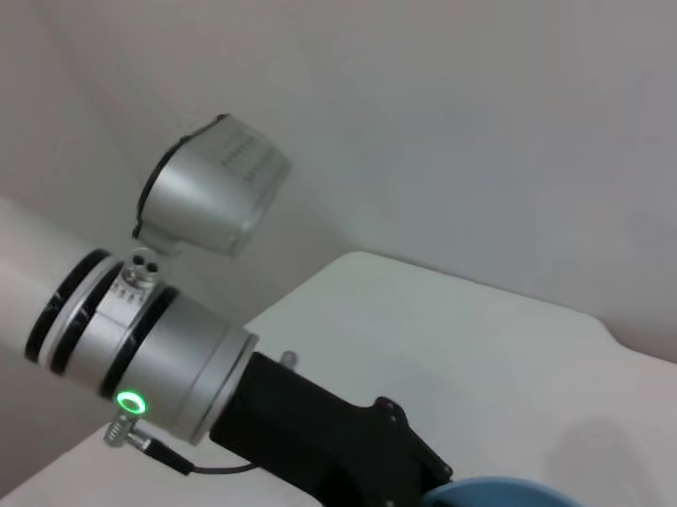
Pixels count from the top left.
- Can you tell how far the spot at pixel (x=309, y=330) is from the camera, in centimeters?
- 68.7 cm
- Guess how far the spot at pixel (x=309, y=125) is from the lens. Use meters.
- 0.654 m
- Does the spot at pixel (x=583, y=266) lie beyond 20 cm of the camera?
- yep
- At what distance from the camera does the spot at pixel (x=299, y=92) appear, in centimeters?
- 62.7 cm
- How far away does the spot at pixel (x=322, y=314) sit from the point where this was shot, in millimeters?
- 704 mm
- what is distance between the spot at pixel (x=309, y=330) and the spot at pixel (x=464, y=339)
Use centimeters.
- 18.6 cm
